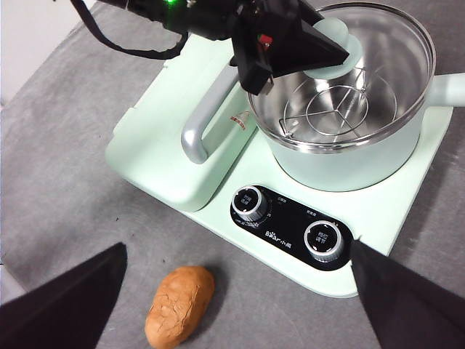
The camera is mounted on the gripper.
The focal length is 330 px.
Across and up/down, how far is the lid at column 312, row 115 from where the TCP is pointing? 7.0 cm right, then 1.1 cm up
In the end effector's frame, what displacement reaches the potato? 5.7 cm left, then 17.2 cm down, then 17.5 cm forward
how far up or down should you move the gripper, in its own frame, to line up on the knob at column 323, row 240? 9.0 cm down
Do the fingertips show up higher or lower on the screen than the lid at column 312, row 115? lower
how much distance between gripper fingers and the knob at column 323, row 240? 18.8 cm
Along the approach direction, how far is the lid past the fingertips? 20.4 cm
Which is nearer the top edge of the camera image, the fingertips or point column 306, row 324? the fingertips
